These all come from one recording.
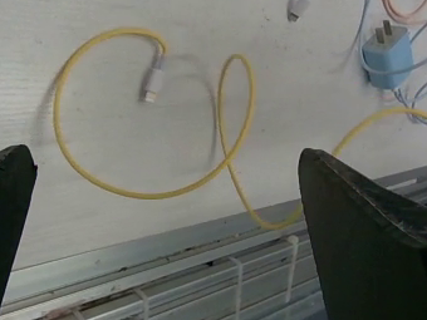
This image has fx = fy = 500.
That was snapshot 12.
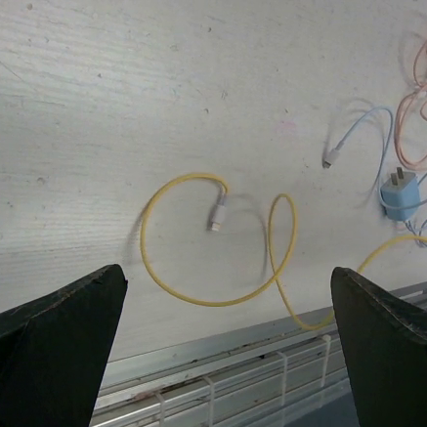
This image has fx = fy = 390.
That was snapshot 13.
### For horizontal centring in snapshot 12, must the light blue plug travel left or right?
left

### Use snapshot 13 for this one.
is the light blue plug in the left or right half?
right

